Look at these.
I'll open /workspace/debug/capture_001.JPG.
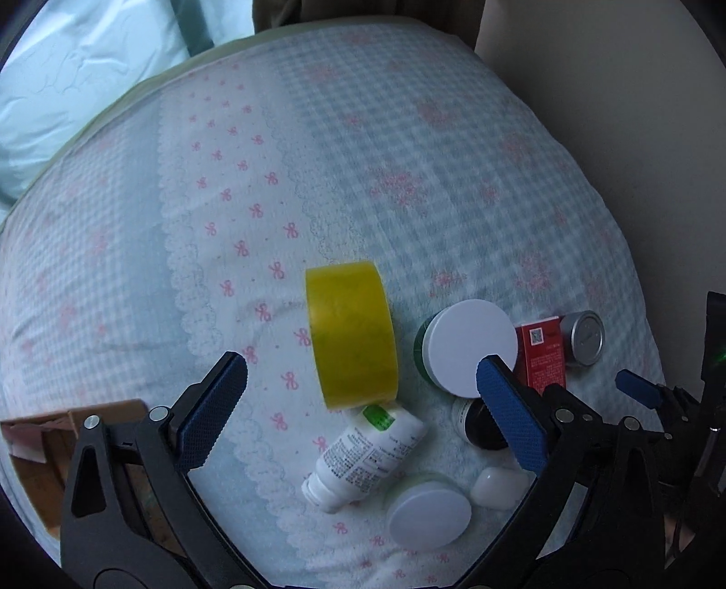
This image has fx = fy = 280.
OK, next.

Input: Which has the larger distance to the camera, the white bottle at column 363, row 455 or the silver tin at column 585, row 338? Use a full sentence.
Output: Of the white bottle at column 363, row 455 and the silver tin at column 585, row 338, the more distant from the viewpoint is the silver tin.
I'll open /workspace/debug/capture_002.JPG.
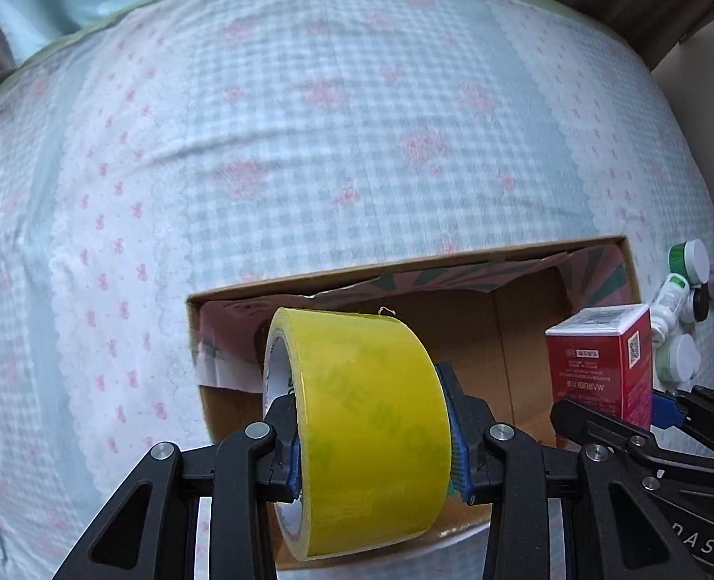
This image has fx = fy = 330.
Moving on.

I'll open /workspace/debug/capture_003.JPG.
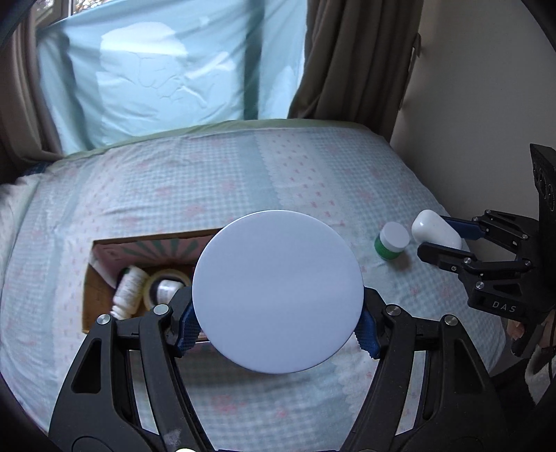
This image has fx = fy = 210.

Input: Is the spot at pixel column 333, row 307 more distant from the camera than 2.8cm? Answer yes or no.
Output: yes
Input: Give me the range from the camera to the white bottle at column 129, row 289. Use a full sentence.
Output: The camera's distance to the white bottle at column 129, row 289 comes out to 29.2cm.
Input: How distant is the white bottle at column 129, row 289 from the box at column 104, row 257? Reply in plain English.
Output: Straight-line distance, the box at column 104, row 257 to the white bottle at column 129, row 289: 8.0cm.
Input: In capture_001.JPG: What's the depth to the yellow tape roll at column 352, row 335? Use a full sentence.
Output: Along the camera's viewing axis, the yellow tape roll at column 352, row 335 is 13.3cm out.
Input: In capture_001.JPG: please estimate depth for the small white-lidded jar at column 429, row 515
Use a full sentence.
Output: The small white-lidded jar at column 429, row 515 has a depth from the camera of 15.1cm.
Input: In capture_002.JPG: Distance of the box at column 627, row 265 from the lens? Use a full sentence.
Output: The distance from the camera to the box at column 627, row 265 is 19.3cm.
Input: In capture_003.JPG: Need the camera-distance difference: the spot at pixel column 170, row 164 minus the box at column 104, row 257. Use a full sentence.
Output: Seen from the camera, the spot at pixel column 170, row 164 lies further off than the box at column 104, row 257 by about 26.7cm.
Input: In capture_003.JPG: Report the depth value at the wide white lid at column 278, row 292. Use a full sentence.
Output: The camera depth at the wide white lid at column 278, row 292 is 6.9cm.
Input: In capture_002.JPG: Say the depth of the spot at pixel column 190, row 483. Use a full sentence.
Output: The camera's distance to the spot at pixel column 190, row 483 comes out to 6.8cm.
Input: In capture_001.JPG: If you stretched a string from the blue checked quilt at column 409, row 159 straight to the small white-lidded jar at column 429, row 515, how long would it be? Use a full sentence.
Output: The estimated distance from the small white-lidded jar at column 429, row 515 to the blue checked quilt at column 409, row 159 is 30.7cm.
